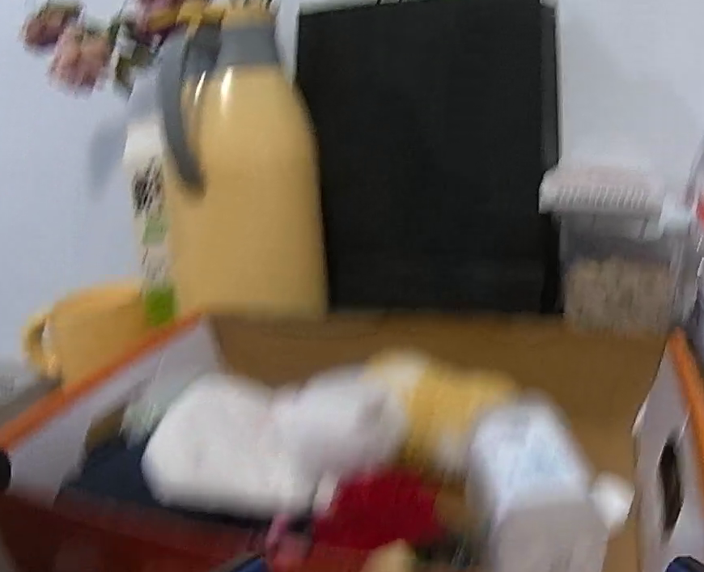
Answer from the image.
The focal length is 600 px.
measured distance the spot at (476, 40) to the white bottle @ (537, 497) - 426 millimetres
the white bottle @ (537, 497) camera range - 192 millimetres
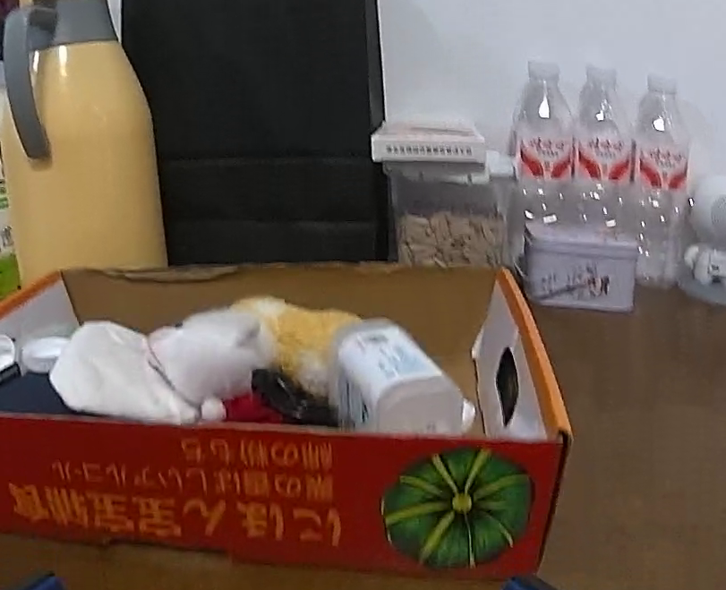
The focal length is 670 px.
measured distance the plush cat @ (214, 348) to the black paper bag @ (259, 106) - 351 millimetres
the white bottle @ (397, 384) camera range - 289 millimetres
